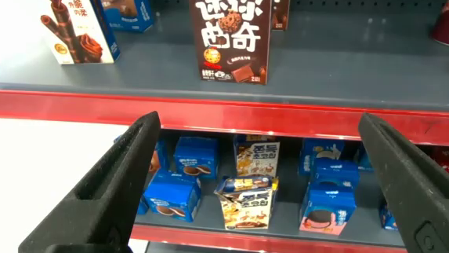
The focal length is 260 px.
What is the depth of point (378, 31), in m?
0.440
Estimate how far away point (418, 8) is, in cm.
49.0
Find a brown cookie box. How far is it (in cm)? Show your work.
Position in the image: (229, 36)
Opposite edges: (195, 37), (269, 37)
Apparent size = 269 - 195 = 74 px
Real size ≈ 8.7 cm
Distance from the camera = focal length * real size / apparent size = 260 * 8.7 / 74 = 30.6 cm
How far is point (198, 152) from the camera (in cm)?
67.2
